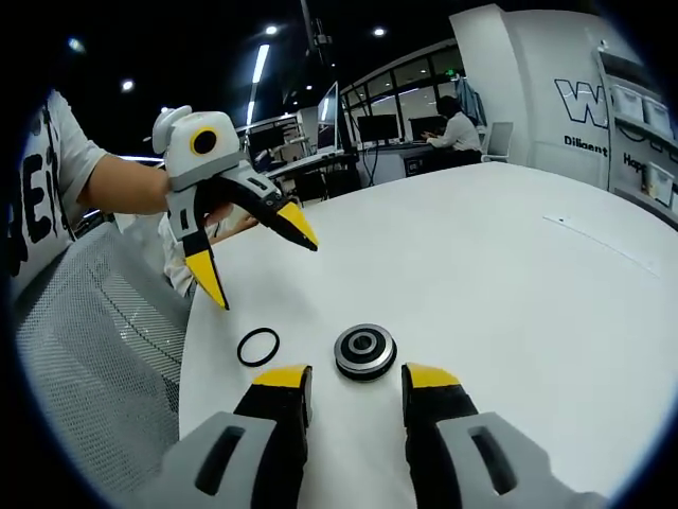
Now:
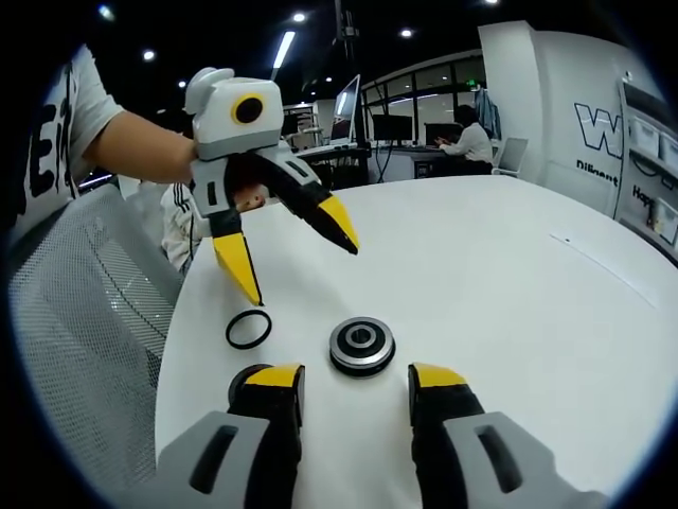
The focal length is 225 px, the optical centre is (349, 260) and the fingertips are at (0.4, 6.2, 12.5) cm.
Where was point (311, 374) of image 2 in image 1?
[319, 381]
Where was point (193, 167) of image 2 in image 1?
[168, 198]
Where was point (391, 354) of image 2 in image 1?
[392, 358]
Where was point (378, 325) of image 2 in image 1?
[378, 330]
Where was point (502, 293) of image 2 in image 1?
[497, 284]
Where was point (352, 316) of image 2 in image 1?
[353, 325]
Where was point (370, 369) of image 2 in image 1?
[374, 373]
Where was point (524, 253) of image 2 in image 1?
[518, 241]
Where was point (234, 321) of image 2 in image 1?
[244, 341]
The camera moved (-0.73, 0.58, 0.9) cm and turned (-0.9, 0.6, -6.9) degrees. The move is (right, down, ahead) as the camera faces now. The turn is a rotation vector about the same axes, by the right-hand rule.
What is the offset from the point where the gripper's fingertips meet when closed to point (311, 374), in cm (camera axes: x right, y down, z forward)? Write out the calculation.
In image 1: (319, 381)
Lens distortion: too large to triangulate
Estimated depth ≈ 13.5 cm
Right of the camera ≈ -2.5 cm
Down from the camera ≈ 7.6 cm
From the fingertips = (right, down, depth) - fingertips = (-2.5, 7.6, 13.5) - (0.4, 6.2, 12.5) = (-2.9, 1.4, 1.0) cm
Between the fingers? maybe
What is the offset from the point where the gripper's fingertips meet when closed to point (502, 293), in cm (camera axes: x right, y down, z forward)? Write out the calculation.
In image 1: (497, 284)
Lens distortion: too large to triangulate
Estimated depth ≈ 18.1 cm
Right of the camera ≈ 14.9 cm
Down from the camera ≈ 3.2 cm
From the fingertips = (right, down, depth) - fingertips = (14.9, 3.2, 18.1) - (0.4, 6.2, 12.5) = (14.5, -3.0, 5.6) cm
Between the fingers? no
